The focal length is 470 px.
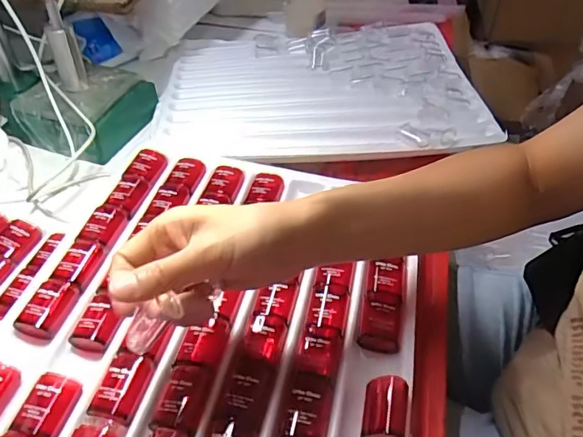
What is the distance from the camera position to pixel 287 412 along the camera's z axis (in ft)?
1.01

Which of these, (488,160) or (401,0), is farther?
(401,0)

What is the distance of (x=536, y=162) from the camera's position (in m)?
0.35

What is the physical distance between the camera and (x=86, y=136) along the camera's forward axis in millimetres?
529

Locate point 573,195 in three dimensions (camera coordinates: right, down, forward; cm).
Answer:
(20.9, -1.7, 35.1)

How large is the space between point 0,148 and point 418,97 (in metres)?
0.49

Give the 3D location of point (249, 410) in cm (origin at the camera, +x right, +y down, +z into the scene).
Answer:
(-2.8, 12.5, 30.8)

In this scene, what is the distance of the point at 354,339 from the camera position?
358 mm

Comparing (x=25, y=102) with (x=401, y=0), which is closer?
(x=25, y=102)

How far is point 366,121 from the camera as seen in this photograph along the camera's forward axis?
1.820 feet

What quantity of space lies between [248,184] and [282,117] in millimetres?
130

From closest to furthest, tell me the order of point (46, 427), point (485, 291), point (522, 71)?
point (46, 427)
point (485, 291)
point (522, 71)

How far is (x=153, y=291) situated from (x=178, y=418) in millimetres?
103

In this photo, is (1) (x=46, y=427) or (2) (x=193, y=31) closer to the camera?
(1) (x=46, y=427)

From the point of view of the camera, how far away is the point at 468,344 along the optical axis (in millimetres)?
477

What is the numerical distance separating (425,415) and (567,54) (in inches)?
61.32

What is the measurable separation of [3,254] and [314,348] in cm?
29.4

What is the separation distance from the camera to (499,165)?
346 mm

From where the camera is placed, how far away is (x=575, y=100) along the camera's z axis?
113.9cm

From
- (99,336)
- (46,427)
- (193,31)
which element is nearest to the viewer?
(46,427)

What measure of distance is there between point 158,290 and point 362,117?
14.86 inches

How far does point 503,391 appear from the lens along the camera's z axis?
39.1 centimetres

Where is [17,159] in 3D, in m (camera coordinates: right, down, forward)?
(-0.312, -0.068, 0.539)
